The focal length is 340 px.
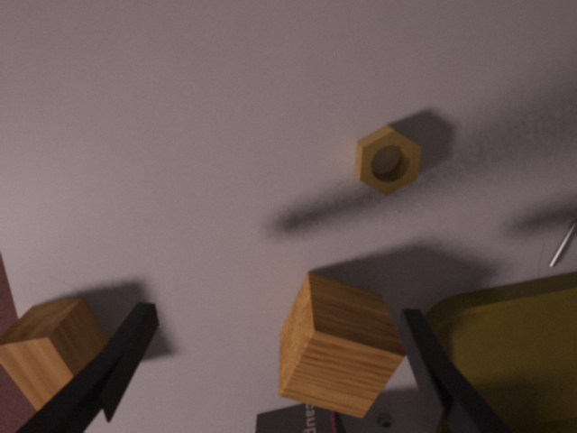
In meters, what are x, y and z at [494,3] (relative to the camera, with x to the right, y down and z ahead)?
(0.083, -0.086, 0.137)

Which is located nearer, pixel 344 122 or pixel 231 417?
pixel 344 122

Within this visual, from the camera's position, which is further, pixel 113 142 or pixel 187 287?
pixel 187 287

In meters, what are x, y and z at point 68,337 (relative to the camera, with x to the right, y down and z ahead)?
(-0.115, 0.064, 0.179)

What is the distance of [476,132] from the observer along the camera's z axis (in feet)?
0.52

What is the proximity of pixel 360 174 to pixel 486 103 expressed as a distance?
0.07 m

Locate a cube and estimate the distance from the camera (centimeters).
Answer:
[337,346], 15.2 centimeters

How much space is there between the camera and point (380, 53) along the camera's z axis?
0.474 ft

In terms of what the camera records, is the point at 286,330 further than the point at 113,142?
Yes

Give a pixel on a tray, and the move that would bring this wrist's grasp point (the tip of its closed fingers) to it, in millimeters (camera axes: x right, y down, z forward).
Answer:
(517, 350), offset (145, 40, 65)

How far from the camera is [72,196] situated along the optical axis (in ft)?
0.56

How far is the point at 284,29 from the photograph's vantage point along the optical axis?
0.462 feet

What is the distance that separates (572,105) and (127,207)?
0.706ft

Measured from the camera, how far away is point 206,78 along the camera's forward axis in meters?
0.15

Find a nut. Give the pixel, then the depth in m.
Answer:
(397, 173), 0.158 m

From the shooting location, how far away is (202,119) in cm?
15.5

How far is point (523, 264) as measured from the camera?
18.8 cm

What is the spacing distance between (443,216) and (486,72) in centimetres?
6.8

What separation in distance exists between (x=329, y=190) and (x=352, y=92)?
0.153 ft

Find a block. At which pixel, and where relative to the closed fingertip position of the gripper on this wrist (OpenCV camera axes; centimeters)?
[50,346], offset (-11.3, 2.2, 2.4)

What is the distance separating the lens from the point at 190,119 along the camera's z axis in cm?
15.5
